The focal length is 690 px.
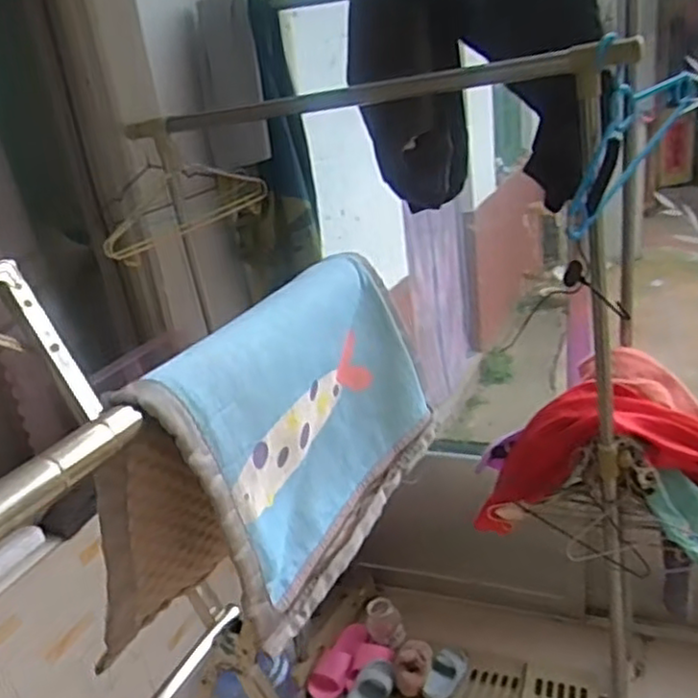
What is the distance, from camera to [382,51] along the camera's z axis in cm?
140.1

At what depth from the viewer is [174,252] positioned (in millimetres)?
1648

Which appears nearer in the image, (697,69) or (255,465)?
(255,465)

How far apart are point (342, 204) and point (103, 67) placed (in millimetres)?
627

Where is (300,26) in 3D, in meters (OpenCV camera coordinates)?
(-0.115, -0.771, 1.695)

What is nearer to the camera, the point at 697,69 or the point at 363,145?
the point at 697,69

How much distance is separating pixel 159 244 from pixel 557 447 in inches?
39.92

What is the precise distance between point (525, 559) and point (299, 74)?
4.924 ft

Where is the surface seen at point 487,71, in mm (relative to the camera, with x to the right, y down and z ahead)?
(223, -444, 1119)

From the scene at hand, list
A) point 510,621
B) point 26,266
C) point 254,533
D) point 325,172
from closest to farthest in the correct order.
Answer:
point 254,533
point 26,266
point 325,172
point 510,621

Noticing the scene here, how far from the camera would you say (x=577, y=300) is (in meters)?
1.502

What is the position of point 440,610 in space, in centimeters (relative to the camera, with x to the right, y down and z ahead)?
(29.6, 84.8, 218.8)

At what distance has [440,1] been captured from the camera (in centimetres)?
131.5

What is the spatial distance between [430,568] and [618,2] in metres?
1.655

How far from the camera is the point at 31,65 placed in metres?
1.543

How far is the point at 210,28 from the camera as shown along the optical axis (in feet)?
5.130

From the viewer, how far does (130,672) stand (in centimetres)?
145.2

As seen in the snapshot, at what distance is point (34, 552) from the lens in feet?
3.978

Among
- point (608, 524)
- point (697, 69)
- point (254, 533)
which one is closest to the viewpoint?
point (254, 533)

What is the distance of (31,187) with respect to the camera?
5.360 feet

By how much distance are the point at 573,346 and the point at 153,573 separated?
1.270 meters

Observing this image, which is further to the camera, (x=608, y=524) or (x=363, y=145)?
(x=363, y=145)

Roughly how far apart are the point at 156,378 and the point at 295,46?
1.488 meters
